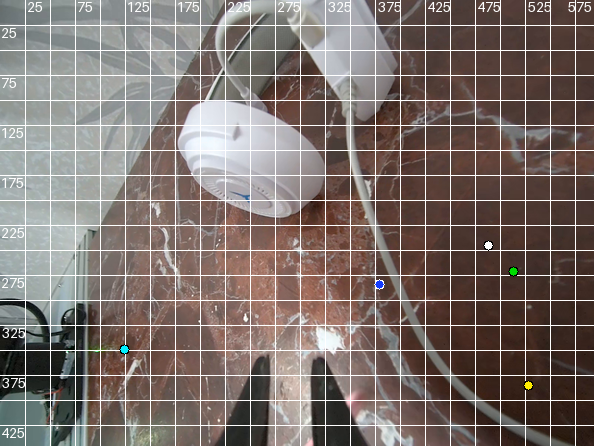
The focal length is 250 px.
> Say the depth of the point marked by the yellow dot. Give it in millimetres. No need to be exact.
106 millimeters.
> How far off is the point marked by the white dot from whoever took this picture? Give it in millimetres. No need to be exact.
127 millimeters.
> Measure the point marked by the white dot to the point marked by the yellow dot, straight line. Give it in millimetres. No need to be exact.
56 millimeters.
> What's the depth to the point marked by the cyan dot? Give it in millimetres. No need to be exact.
314 millimeters.
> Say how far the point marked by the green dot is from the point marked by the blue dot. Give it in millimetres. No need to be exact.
61 millimeters.
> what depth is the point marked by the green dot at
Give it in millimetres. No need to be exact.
119 millimeters.
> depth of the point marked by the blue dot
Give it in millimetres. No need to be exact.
152 millimeters.
